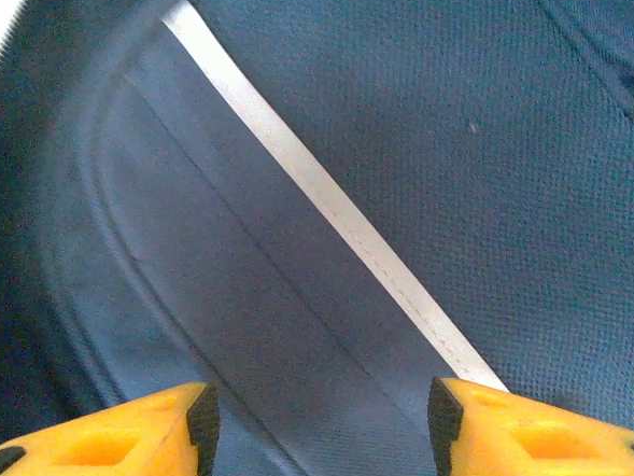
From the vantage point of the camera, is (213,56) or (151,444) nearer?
(151,444)

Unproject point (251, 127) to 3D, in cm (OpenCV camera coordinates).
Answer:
(-1.9, -3.2, 12.6)

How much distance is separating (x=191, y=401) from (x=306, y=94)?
88mm

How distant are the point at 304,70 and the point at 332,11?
0.72 inches

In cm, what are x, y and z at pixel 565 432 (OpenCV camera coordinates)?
(4.0, 3.1, 6.7)

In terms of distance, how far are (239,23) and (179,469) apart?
115 millimetres

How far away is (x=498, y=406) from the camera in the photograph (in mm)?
74

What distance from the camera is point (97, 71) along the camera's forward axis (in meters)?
0.125

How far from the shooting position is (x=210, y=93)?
0.125 metres

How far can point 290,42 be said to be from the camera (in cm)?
12.3

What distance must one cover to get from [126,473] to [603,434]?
70mm

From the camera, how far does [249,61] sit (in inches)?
4.91

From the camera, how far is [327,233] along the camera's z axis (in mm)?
126

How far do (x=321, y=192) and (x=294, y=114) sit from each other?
0.079ft

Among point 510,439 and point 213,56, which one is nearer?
point 510,439

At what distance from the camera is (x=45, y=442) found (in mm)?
65

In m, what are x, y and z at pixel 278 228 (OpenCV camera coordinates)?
(-0.011, -0.003, 0.126)

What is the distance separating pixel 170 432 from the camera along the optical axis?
0.067m

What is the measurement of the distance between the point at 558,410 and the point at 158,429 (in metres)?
0.067

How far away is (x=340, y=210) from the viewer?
0.126 m

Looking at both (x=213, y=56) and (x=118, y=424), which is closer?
(x=118, y=424)
